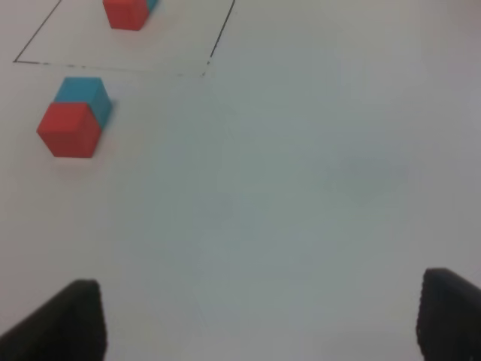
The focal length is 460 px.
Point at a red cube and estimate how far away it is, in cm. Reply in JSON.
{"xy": [69, 129], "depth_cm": 44.6}
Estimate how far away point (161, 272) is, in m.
0.390
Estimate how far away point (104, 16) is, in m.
0.644
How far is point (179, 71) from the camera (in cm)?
56.1
